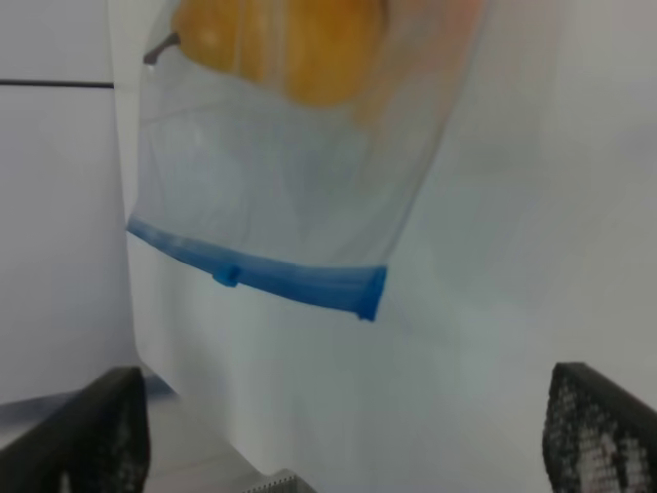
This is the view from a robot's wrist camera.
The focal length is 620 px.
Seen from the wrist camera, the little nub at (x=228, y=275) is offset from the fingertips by 34 mm left.
